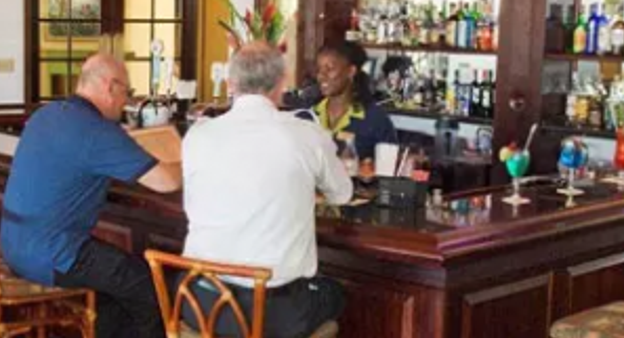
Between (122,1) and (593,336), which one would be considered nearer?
(593,336)

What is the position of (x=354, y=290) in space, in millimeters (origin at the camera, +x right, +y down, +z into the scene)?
(140, 409, 4307)

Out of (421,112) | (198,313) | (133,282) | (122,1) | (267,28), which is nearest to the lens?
(198,313)

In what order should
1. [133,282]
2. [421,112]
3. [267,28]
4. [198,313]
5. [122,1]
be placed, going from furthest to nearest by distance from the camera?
[122,1] > [421,112] > [267,28] > [133,282] > [198,313]

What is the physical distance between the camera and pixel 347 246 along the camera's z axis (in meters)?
4.15

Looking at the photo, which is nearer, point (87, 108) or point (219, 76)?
point (87, 108)

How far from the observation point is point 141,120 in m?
7.08

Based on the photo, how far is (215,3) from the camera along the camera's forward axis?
1179 cm

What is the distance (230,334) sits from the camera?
3.98m

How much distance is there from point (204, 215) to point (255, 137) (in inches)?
12.0

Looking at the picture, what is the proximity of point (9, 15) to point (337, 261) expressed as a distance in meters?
7.24

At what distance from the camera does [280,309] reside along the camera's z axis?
395 cm

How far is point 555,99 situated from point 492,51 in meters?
0.56

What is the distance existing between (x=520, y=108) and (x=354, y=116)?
5.87 ft

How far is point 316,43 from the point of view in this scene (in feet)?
29.1

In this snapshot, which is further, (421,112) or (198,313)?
(421,112)

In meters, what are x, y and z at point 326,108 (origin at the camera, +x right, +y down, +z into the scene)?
(0.07, -0.30, 6.34)

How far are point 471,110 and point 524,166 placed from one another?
350 cm

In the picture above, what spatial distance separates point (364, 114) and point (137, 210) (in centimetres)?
155

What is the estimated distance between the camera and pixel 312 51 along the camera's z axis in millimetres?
8888

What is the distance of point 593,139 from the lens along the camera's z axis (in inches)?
296

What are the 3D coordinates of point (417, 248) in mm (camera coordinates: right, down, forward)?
(320, 245, 3961)

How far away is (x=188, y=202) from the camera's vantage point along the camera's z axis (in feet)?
13.5
